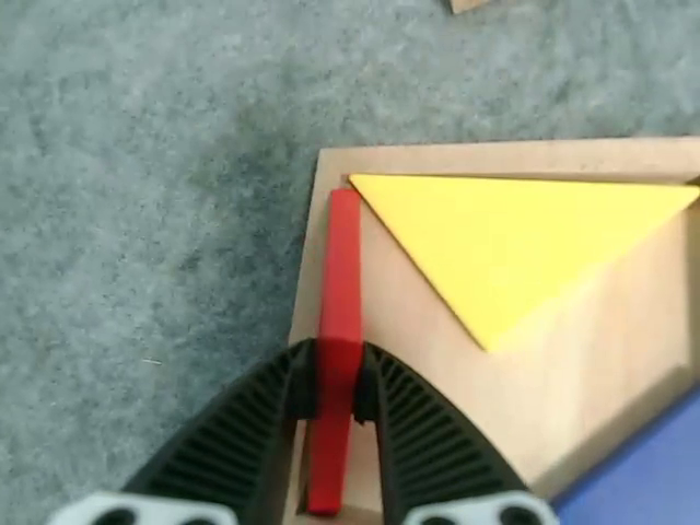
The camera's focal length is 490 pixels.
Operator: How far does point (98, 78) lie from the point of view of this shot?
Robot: Its depth is about 217 millimeters.
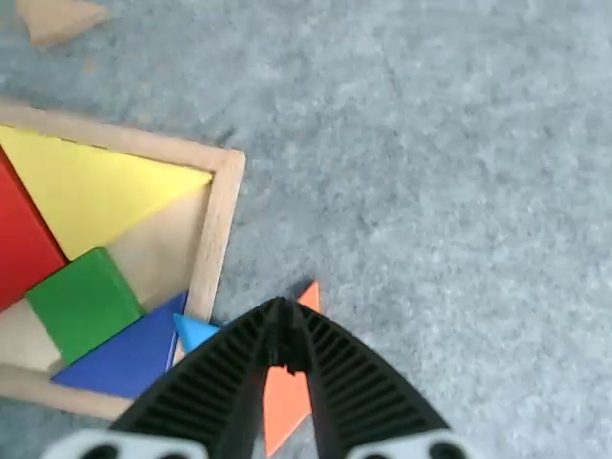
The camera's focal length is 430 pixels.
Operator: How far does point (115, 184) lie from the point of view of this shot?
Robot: Its depth is about 184 millimeters.
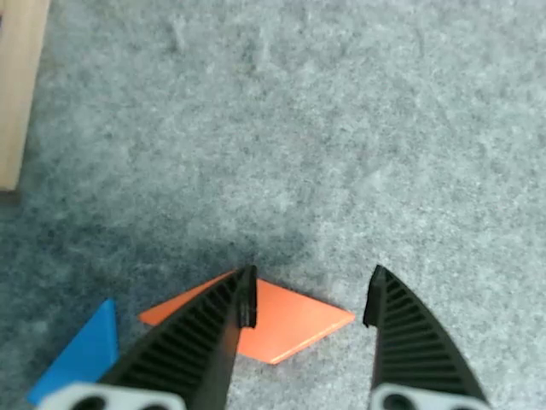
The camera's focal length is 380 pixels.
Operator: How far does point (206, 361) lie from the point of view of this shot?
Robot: Its depth is about 85 millimeters.
